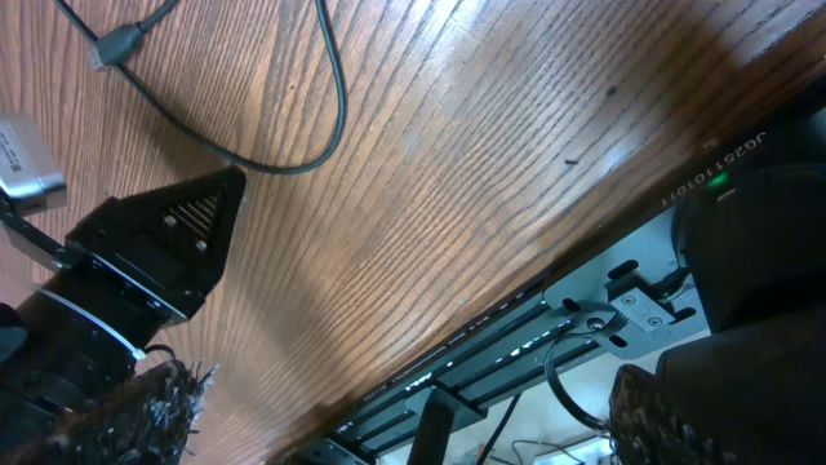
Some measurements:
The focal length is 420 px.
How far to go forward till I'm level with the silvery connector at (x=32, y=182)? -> The silvery connector at (x=32, y=182) is 11.7 centimeters ahead.
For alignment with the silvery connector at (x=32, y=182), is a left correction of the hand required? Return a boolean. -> true
